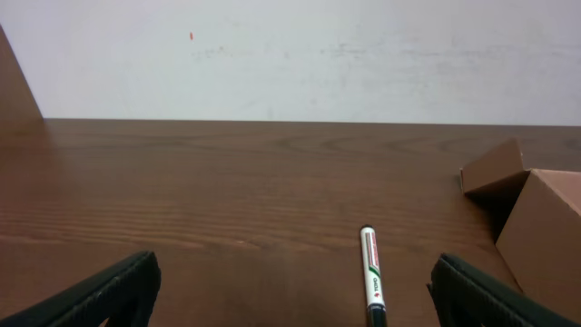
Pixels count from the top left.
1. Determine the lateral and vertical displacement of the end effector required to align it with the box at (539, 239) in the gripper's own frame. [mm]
215 to the right; 97 down
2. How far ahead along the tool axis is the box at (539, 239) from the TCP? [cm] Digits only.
12.8
